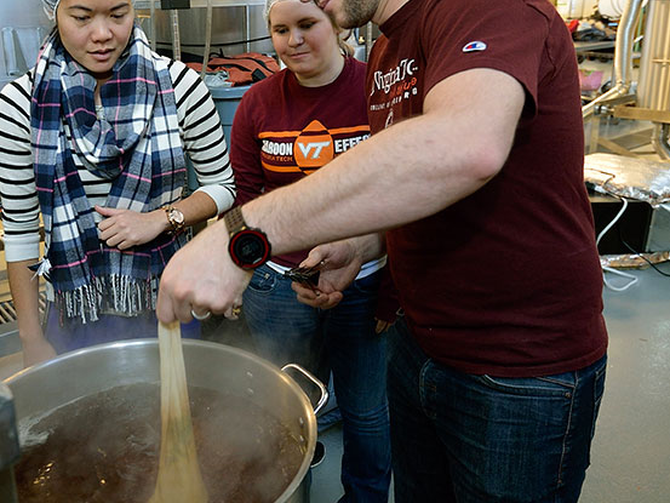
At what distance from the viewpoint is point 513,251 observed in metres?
0.99

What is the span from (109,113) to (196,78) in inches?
9.4

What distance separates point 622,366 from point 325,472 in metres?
1.27

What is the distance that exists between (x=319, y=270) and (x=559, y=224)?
0.56 metres

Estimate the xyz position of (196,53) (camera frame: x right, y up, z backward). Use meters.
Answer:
(-0.53, 0.75, -2.56)

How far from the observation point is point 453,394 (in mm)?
1092

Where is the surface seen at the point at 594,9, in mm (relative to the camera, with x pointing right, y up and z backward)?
(2691, 2575, -7695)

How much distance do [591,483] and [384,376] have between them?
31.7 inches

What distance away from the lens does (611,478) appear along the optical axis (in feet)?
7.03

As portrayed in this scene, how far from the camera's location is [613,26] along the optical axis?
7280 mm

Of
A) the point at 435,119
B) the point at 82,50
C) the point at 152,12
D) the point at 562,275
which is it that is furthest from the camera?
the point at 152,12

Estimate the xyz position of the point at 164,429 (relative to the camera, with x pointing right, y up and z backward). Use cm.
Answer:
(-25, -26, -101)

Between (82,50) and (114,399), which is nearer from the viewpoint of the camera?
(114,399)

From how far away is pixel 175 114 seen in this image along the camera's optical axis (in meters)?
1.52

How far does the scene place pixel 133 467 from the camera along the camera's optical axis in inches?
42.8

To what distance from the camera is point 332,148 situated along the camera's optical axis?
1.53 meters

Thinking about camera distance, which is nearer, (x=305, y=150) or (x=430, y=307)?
(x=430, y=307)

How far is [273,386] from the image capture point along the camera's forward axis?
1058mm

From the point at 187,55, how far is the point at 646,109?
9.67 feet

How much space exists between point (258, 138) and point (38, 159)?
0.51m

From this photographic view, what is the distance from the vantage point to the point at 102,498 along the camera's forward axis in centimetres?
103

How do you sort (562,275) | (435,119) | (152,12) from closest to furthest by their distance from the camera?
(435,119) < (562,275) < (152,12)

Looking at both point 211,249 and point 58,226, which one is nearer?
point 211,249
